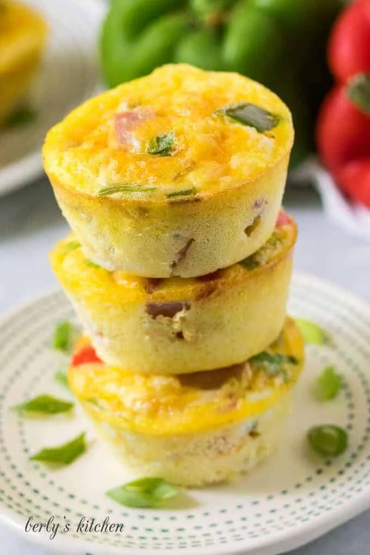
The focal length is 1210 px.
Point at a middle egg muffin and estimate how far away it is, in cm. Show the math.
Pixel: (182, 309)
Endpoints: (79, 315), (285, 302)
Span in pixels = sqrt((285 - 79)^2 + (315 - 302)^2) = 206 px
Actual span ≈ 6.0 cm
Distance from the camera = focal length * actual span / span in pixels = 1210 * 6.0 / 206 = 35.2 cm
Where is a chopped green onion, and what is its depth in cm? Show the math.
Pixel: (143, 492)
Endpoints: (108, 496), (178, 489)
Span in pixels = sqrt((178 - 108)^2 + (496 - 489)^2) = 70 px
Actual span ≈ 2.1 cm
Distance from the camera = focal length * actual span / span in pixels = 1210 * 2.1 / 70 = 36.3 cm
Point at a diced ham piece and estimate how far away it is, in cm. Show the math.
Pixel: (130, 124)
Endpoints: (116, 140), (145, 108)
Span in pixels = sqrt((145 - 116)^2 + (140 - 108)^2) = 43 px
Actual span ≈ 1.2 cm
Distance from the camera = focal length * actual span / span in pixels = 1210 * 1.2 / 43 = 33.8 cm
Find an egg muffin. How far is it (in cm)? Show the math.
Pixel: (172, 171)
Endpoints: (56, 197), (291, 144)
Span in pixels = sqrt((291 - 56)^2 + (197 - 144)^2) = 241 px
Actual span ≈ 6.7 cm
Distance from the camera = focal length * actual span / span in pixels = 1210 * 6.7 / 241 = 33.6 cm
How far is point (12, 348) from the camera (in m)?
0.419
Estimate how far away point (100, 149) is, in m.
0.339
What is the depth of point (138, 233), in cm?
32.9
